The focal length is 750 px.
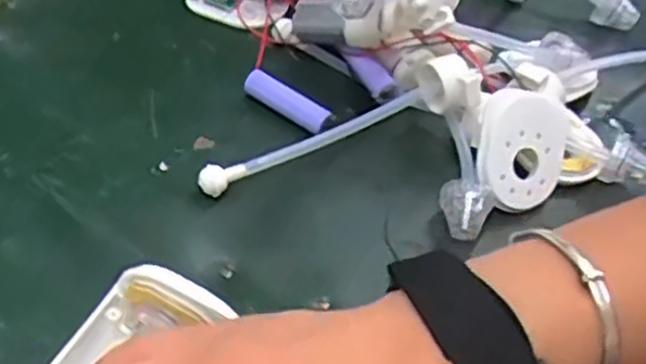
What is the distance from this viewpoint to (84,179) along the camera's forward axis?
34.6cm

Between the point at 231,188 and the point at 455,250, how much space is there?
110 mm

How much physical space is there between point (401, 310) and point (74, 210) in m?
0.17

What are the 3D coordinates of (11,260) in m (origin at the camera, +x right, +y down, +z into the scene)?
(-0.135, 0.034, 0.323)

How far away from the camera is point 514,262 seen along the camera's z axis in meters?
0.26

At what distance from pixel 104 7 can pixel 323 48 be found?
132 millimetres

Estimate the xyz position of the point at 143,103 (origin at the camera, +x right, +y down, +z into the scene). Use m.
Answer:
(-0.094, -0.041, 0.392)

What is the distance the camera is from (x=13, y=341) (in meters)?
0.30

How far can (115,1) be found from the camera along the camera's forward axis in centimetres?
44.4

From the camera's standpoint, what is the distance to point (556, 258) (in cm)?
25.3

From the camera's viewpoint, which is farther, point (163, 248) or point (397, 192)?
point (397, 192)

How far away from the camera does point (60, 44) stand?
0.41m

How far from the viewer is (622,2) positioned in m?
0.46

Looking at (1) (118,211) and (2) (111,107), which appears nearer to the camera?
(1) (118,211)

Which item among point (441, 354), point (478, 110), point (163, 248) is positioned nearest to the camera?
point (441, 354)

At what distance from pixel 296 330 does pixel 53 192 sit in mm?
158

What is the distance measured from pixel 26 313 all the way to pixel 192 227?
0.260ft

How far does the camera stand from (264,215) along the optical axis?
1.143 feet

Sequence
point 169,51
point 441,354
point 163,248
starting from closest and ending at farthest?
point 441,354 → point 163,248 → point 169,51

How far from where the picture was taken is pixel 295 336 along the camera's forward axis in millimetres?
238

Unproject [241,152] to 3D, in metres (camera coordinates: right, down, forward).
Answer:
(-0.041, -0.015, 0.377)

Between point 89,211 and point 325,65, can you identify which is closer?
point 89,211

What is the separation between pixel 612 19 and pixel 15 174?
36.0cm
